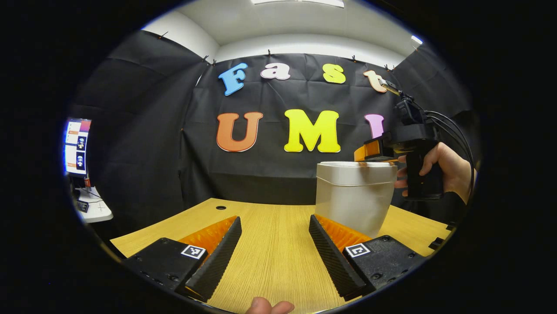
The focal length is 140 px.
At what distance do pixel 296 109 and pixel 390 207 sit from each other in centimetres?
86.1

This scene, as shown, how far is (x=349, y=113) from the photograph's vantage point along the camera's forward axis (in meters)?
0.79

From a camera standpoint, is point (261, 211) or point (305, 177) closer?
point (261, 211)

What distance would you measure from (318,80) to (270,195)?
936mm

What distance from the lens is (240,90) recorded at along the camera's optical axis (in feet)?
2.73

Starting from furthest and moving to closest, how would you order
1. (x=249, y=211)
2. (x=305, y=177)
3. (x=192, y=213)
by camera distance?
(x=305, y=177), (x=249, y=211), (x=192, y=213)

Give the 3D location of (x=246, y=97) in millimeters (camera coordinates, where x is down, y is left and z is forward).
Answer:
(-477, 203, 830)

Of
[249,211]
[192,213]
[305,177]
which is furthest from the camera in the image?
[305,177]

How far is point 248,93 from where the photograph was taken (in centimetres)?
83.0

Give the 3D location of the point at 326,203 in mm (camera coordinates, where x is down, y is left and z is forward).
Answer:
(117, -118, 305)

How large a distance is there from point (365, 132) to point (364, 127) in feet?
0.14

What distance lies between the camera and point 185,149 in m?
0.75

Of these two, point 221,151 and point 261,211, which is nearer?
point 261,211

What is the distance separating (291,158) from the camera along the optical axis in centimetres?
76.7

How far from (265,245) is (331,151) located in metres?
0.65

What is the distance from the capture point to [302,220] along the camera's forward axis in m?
0.54

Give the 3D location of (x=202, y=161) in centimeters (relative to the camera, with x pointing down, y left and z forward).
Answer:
(0.9, 45.6, 76.8)

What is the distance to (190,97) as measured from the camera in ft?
2.50

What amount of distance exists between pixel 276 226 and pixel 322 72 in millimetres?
1148

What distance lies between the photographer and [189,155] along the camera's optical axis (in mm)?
767

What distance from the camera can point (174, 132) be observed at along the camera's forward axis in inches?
26.78

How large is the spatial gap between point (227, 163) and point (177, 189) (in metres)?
0.40

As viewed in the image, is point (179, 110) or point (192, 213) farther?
point (179, 110)
